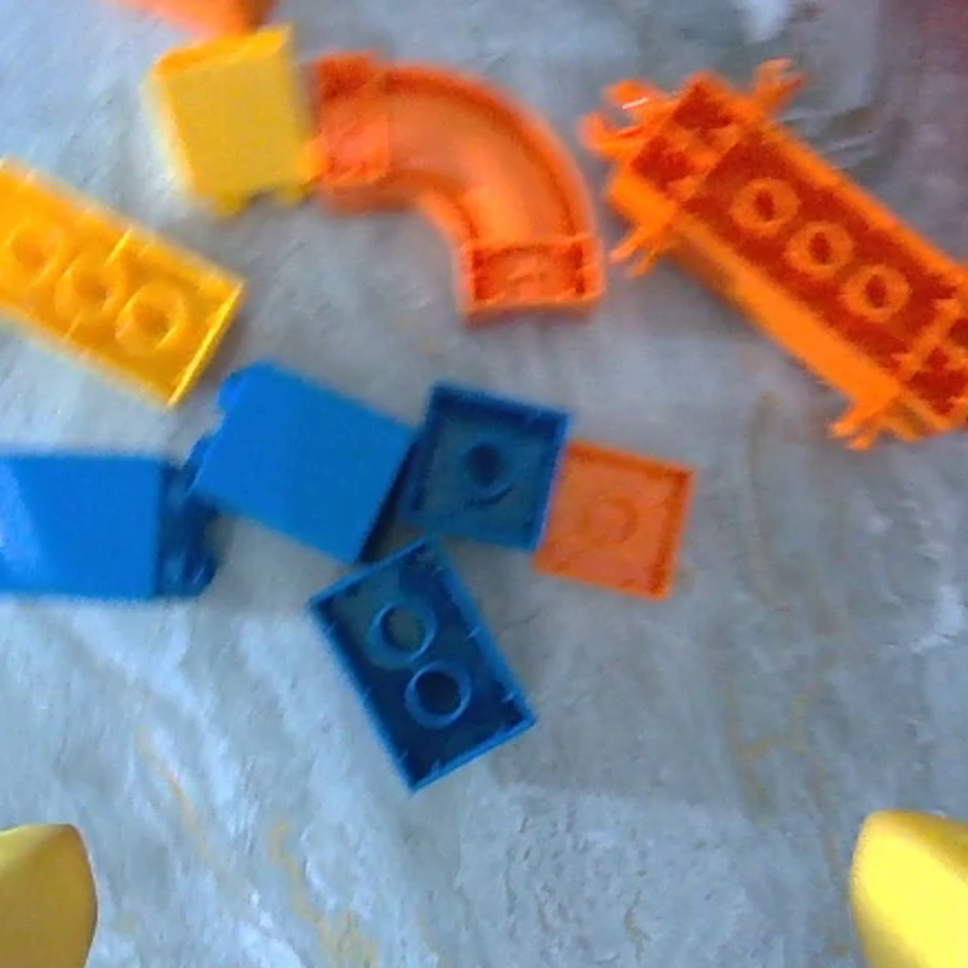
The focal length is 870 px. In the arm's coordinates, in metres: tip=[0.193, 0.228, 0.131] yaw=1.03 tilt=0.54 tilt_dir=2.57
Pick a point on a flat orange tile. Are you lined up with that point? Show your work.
Flat orange tile: at (612, 517)
Going straight down, the gripper lands at: (461, 738)
Offset right in the image ≈ 0.036 m
Offset up in the image ≈ 0.049 m
Image right, in the arm's axes = (cos(yaw), sin(yaw)) = (cos(1.03), sin(1.03)) = (0.515, 0.857)
Image up, in the arm's axes = (-sin(yaw), cos(yaw)) = (-0.857, 0.515)
Move = offset right * image right + offset up * image up = 0.036 * (0.515, 0.857) + 0.049 * (-0.857, 0.515) = (-0.023, 0.056) m
New position = tip + move = (0.193, 0.228) + (-0.023, 0.056) = (0.170, 0.284) m
Distance to move = sqrt((-0.023)^2 + 0.056^2) = 0.061 m
Lined up (within 0.02 m)? 0.061 >= 0.02, so no
